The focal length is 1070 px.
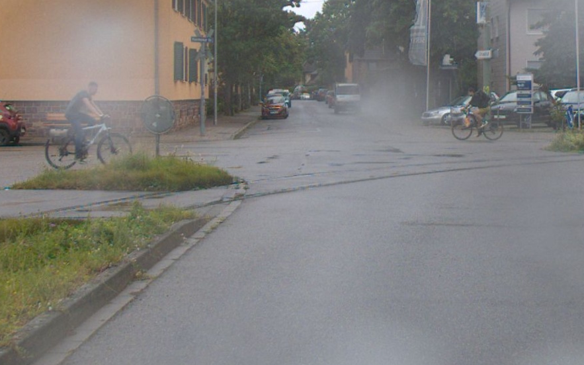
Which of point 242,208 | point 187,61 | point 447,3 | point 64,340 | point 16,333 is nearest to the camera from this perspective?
point 16,333

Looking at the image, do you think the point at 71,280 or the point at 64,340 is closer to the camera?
the point at 64,340

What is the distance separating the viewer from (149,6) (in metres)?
41.3

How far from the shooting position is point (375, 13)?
60396mm

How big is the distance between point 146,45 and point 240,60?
2502 cm

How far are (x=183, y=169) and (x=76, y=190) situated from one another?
5.95 feet

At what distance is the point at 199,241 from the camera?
11.3 m

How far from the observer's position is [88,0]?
4123 centimetres

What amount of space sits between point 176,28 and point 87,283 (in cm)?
3570

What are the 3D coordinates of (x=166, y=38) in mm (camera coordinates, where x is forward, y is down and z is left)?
(41399, -5306, 4820)

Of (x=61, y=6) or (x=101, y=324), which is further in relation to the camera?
(x=61, y=6)

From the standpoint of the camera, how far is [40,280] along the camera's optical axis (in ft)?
25.6

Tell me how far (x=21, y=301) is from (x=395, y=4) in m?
52.4

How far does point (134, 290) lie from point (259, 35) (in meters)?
61.0

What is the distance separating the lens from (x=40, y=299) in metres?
7.36

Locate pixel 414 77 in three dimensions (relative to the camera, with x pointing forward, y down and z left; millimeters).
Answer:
(66455, -6302, -7673)

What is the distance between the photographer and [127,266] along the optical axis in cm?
879

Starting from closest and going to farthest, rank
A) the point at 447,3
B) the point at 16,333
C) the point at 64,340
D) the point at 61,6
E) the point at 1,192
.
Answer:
the point at 16,333, the point at 64,340, the point at 1,192, the point at 61,6, the point at 447,3

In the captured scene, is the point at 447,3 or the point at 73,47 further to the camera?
the point at 447,3

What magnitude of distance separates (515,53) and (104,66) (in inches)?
1112

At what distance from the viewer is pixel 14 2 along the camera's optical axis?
4125 centimetres

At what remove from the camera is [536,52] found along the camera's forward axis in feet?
185

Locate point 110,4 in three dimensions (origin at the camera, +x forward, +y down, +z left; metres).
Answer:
(41.24, -6.50, 6.97)
